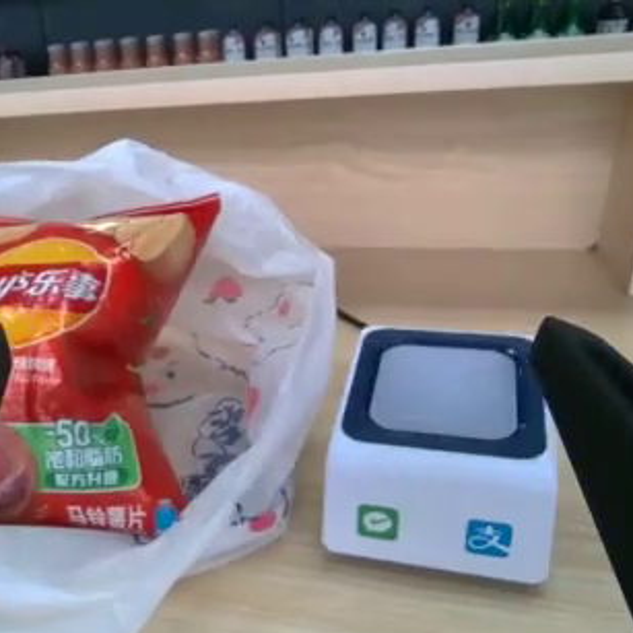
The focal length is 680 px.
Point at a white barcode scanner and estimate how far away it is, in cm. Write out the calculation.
Pixel: (442, 462)
Endpoints: (331, 440), (554, 463)
Apparent size = sqrt((554 - 331)^2 + (463 - 440)^2) = 224 px
Physical size: about 9.0 cm
Distance = focal length * physical size / apparent size = 680 * 9.0 / 224 = 27.3 cm
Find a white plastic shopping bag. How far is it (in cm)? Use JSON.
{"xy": [56, 590], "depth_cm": 27.2}
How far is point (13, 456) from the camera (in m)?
0.307
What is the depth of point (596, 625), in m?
0.269
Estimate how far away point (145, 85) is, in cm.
52.9
